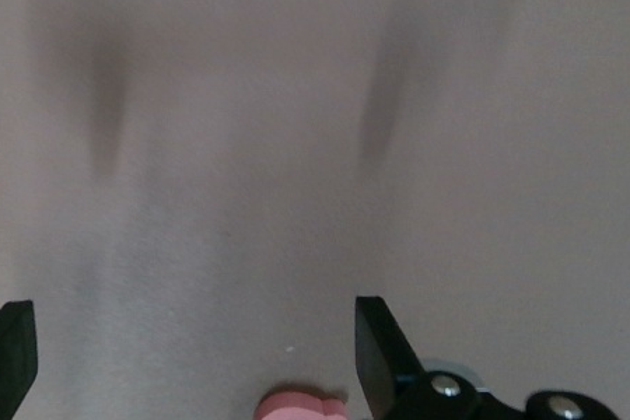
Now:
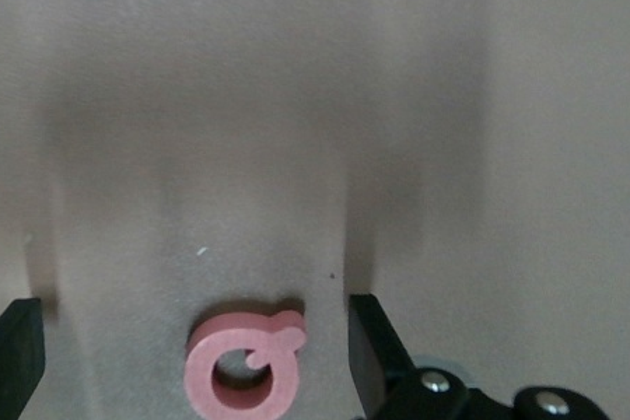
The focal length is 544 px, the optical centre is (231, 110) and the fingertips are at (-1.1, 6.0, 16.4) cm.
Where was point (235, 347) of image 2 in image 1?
[294, 419]
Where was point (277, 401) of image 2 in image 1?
out of view
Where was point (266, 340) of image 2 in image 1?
out of view
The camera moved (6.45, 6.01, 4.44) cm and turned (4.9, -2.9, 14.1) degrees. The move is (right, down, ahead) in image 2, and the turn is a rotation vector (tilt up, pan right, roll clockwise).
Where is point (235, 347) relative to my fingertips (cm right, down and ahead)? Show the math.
Same point in image 1: (294, 419)
Lens distortion: small
Without the rotation = (294, 419) rotated by (-4.9, 2.9, -14.1) degrees = (410, 457)
Shift in x = 410 - 235 = 175 px
Pixels from centre = 410 - 231 = 179 px
Depth = (focal length × move right - pixels from centre × move ahead) / shift = (544 × 6.45 - 179 × 4.44) / 175 = (3508.8 - 794.76) / 175 = 2714.04 / 175 = 15.5 cm
Right of the camera = (x - centre x) × depth / focal length = (235 - 231) × 15.5 / 544 = 0.1 cm
Down from the camera = (y - centre y) × depth / focal length = (347 - 110) × 15.5 / 544 = 6.8 cm
From the fingertips = (right, down, depth) - fingertips = (0.1, 6.8, 15.5) - (-1.1, 6.0, 16.4) = (1.2, 0.8, -0.9) cm
Would the fingertips close on that exact spot? yes
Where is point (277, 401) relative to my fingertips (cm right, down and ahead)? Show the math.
Same point in image 1: out of view, so can't triangulate
Estimated depth ≈ 15.5 cm
Right of the camera = (x - centre x) × depth / focal length = (277 - 231) × 15.5 / 544 = 1.3 cm
Down from the camera = (y - centre y) × depth / focal length = (401 - 110) × 15.5 / 544 = 8.3 cm
From the fingertips = (right, down, depth) - fingertips = (1.3, 8.3, 15.5) - (-1.1, 6.0, 16.4) = (2.4, 2.3, -0.9) cm
Would the fingertips close on that exact spot? no
